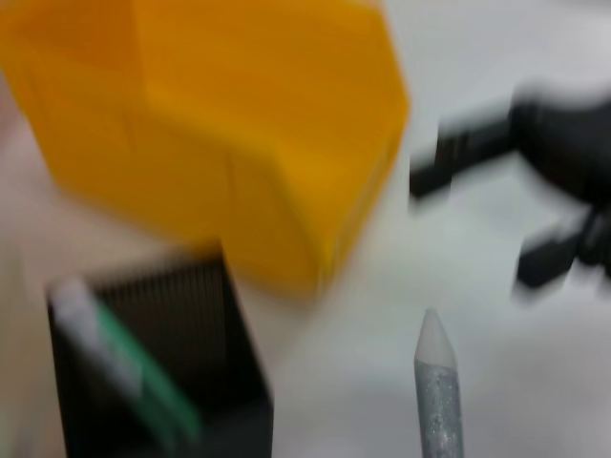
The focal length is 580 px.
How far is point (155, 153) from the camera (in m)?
0.313
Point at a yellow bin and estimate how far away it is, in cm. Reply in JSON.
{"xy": [241, 121], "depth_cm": 45.0}
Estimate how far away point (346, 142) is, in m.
0.425
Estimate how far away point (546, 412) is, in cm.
31.9
